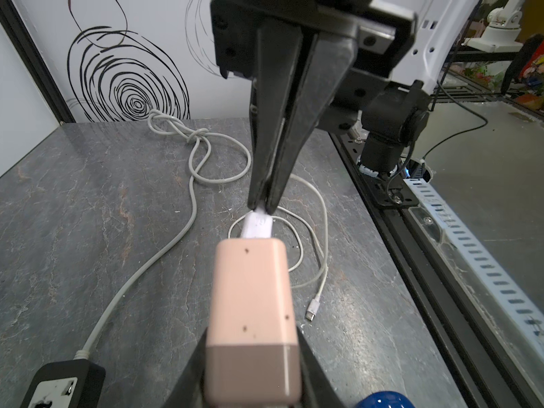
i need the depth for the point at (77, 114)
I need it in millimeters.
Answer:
625 mm.
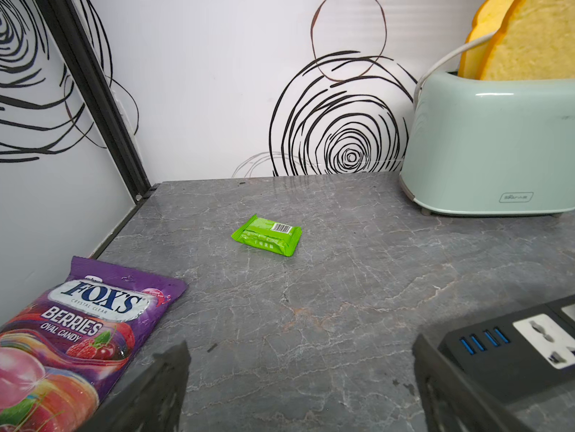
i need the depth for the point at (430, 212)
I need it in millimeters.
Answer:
341 mm.
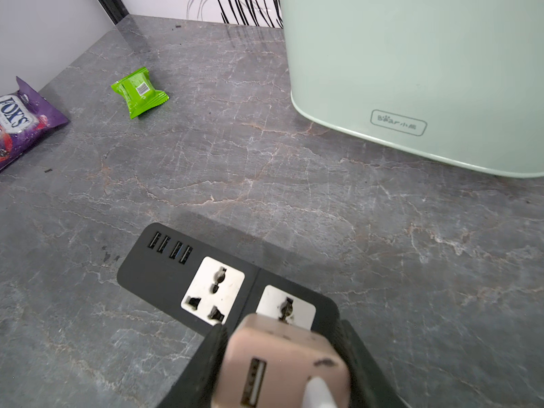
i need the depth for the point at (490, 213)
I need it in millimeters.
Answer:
165 mm.
